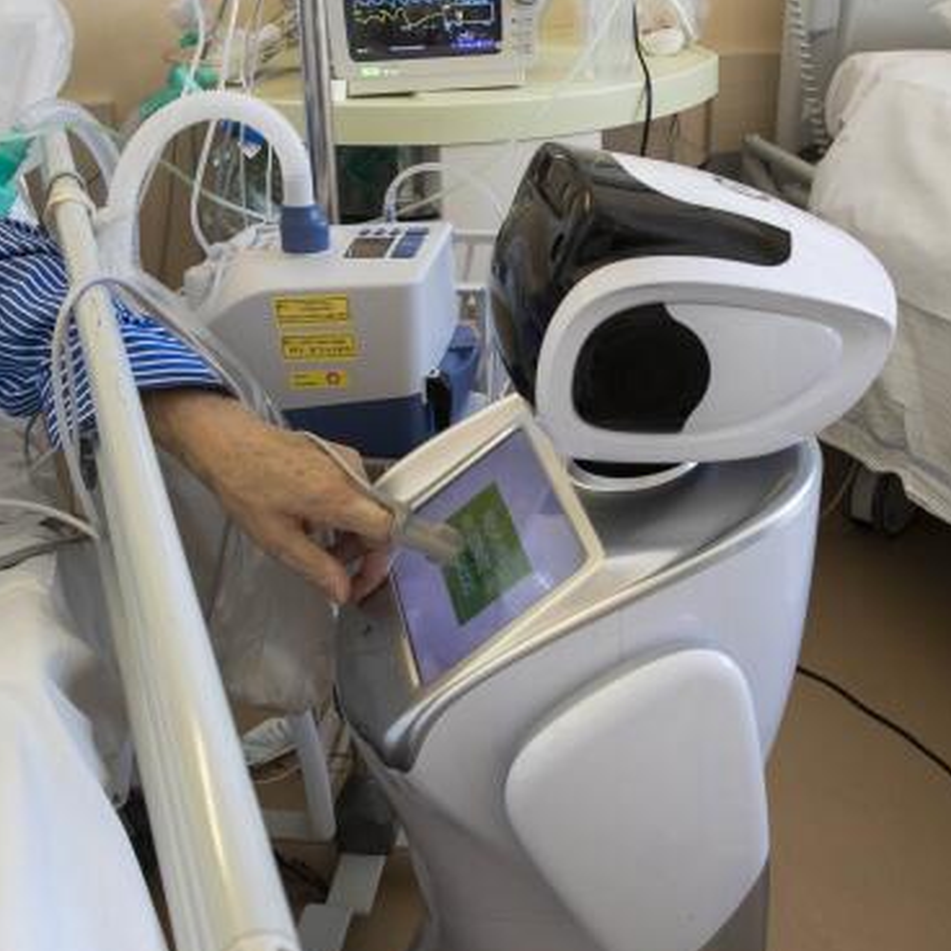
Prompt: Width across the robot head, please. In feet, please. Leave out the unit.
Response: 1

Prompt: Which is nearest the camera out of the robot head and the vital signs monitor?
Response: robot head

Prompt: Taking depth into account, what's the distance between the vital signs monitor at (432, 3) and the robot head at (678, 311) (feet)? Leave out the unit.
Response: 4

